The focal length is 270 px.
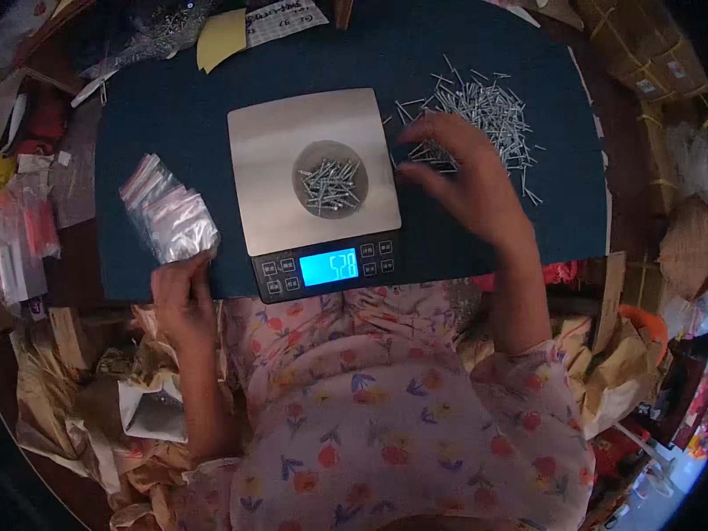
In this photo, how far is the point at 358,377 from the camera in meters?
0.293

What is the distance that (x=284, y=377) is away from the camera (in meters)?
0.333

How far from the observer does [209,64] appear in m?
0.235

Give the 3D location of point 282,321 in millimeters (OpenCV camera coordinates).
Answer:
(-100, 79, 368)

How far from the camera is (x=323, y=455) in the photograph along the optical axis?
205 mm

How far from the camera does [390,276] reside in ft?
1.006

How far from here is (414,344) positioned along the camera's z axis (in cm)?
35.6

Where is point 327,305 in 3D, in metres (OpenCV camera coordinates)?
(-0.040, 0.061, 0.416)

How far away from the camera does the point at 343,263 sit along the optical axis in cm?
29.4

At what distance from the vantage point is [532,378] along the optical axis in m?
0.232

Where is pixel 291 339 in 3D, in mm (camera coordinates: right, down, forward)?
(-87, 104, 366)

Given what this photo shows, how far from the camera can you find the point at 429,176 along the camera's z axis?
21.7 cm

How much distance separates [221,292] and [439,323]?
30.2 cm
